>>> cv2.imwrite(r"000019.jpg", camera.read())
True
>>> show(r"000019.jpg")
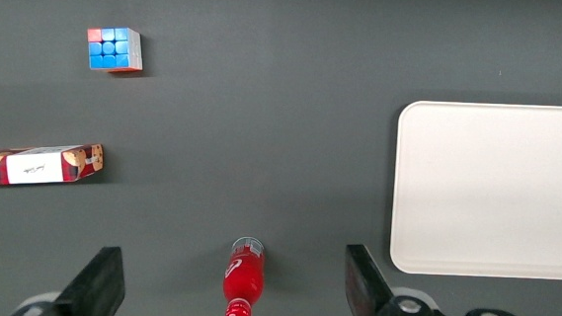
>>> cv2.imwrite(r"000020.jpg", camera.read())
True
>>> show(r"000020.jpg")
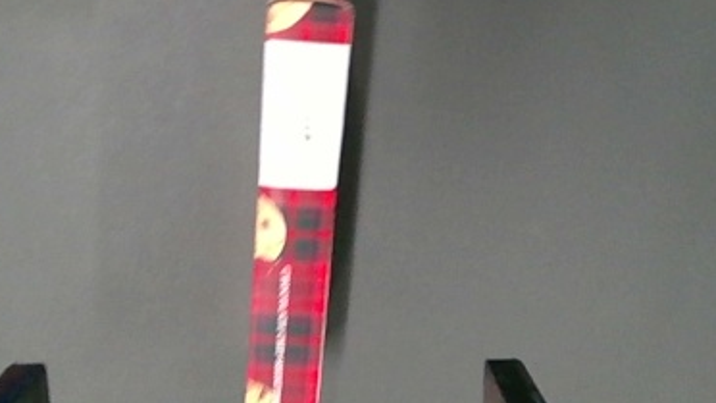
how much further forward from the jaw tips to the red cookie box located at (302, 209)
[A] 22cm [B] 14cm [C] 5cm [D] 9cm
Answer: [A]
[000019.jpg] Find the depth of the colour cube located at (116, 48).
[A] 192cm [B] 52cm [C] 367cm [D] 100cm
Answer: [B]
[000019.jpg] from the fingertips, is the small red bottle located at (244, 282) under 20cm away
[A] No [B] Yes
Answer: [A]
